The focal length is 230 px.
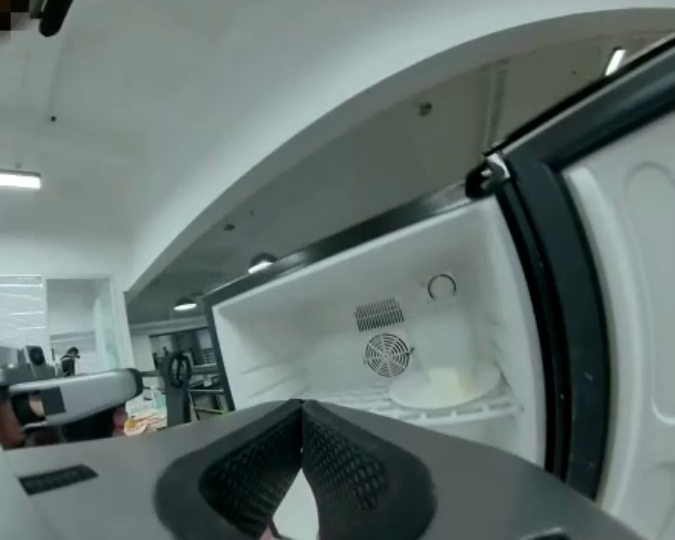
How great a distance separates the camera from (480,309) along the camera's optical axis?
1.064 feet

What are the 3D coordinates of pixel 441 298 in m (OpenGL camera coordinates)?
(0.178, -0.046, -0.386)

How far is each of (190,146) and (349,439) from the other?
2.47 metres

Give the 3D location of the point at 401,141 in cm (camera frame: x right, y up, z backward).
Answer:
(82.8, 162.0, -277.8)

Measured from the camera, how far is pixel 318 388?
45.8 centimetres

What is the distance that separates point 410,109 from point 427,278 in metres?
2.68

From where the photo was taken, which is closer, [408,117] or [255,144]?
[255,144]

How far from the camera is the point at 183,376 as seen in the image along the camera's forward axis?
0.82 meters

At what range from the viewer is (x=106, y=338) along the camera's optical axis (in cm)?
219.5

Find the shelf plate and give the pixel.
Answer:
[416, 395]

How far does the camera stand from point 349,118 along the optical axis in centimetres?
120.7

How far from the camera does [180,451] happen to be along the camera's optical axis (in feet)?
0.15

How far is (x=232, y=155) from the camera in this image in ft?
4.86

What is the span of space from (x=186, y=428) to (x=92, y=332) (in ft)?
13.45

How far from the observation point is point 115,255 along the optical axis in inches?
93.57

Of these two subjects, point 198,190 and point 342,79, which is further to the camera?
point 198,190

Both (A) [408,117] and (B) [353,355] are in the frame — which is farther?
(A) [408,117]

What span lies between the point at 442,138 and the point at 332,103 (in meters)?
2.42
